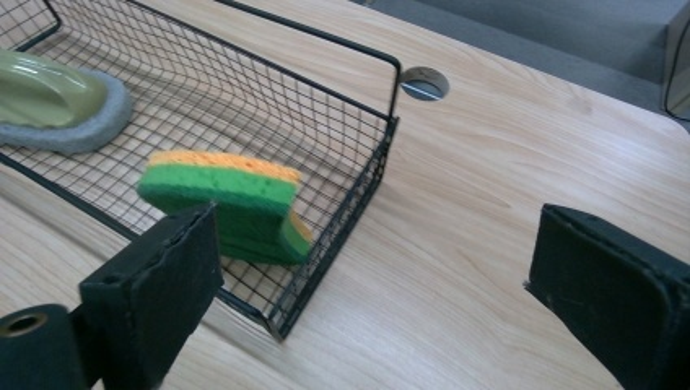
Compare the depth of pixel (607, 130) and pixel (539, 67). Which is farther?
Pixel (539, 67)

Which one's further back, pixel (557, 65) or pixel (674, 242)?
Pixel (557, 65)

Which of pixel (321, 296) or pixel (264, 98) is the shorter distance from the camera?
Pixel (321, 296)

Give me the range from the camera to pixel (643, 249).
Around 2.6 inches

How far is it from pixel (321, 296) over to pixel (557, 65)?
Around 57.6 inches

